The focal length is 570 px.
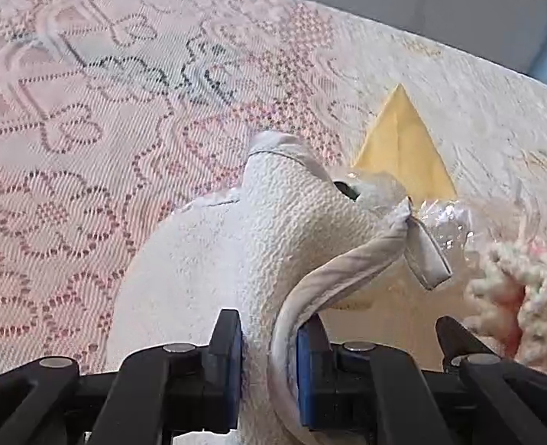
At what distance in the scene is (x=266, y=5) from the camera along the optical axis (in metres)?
0.54

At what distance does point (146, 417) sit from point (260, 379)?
56mm

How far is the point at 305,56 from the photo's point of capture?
47.4 centimetres

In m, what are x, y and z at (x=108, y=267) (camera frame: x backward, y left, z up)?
(-0.261, 0.077, -0.022)

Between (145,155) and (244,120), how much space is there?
82 mm

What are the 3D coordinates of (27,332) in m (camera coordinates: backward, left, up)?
(-0.223, 0.103, -0.047)

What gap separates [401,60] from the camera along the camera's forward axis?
1.763ft

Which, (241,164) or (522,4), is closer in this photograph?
(241,164)

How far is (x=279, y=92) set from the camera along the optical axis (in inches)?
16.35

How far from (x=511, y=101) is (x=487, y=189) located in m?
0.20

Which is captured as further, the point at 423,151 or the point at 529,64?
the point at 529,64

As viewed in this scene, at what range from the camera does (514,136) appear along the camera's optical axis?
19.33 inches

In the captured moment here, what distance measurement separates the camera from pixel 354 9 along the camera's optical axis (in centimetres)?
170.5

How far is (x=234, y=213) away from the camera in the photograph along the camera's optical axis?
160 mm

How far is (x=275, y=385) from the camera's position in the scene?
0.428 feet

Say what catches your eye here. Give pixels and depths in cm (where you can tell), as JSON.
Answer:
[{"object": "cream towel", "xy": [272, 228], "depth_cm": 14.8}, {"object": "lace tablecloth", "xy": [3, 149]}]

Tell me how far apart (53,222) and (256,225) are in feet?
0.52

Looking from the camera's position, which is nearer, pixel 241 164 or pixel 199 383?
pixel 199 383
